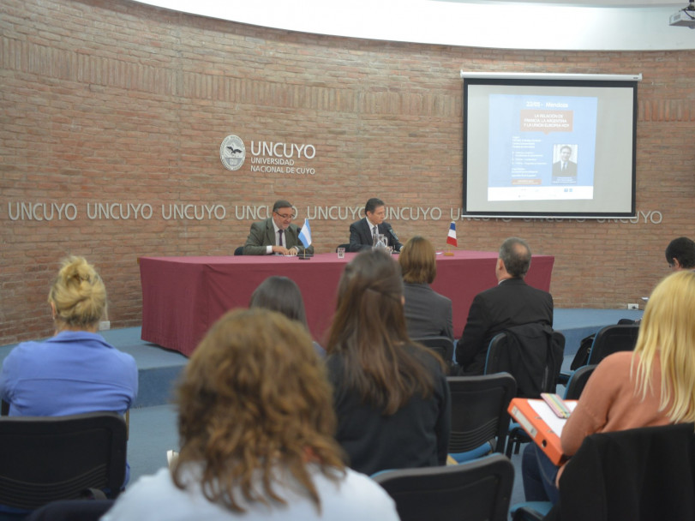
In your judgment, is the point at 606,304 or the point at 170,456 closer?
the point at 170,456

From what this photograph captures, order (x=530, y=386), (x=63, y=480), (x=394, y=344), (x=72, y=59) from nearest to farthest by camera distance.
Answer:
(x=394, y=344)
(x=63, y=480)
(x=530, y=386)
(x=72, y=59)

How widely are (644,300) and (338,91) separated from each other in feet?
15.9

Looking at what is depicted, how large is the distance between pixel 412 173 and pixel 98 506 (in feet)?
26.4

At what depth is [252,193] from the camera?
8277mm

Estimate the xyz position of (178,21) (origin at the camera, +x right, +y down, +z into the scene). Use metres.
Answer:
(-1.84, -2.60, 7.66)

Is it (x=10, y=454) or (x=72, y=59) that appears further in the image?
(x=72, y=59)

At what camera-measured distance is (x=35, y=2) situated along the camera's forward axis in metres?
6.47

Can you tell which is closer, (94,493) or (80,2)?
(94,493)

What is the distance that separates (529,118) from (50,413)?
320 inches

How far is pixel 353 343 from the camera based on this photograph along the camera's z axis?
1.96 meters

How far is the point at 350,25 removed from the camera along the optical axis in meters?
8.88

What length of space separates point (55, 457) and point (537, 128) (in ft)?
27.0

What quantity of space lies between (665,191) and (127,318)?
7.15 meters

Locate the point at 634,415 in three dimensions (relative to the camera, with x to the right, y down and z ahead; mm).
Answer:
(873, 470, 2106)

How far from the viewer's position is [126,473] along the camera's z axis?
2.56m

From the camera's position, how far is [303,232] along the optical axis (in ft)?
21.1

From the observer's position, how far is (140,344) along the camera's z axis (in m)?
6.36

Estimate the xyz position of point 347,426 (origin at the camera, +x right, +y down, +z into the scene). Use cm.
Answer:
(0, 46, 193)

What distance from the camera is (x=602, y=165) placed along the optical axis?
9.40 meters

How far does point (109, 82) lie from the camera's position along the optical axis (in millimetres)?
7133

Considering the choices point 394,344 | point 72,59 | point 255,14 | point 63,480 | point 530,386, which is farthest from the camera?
point 255,14

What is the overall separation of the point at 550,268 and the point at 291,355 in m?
6.68
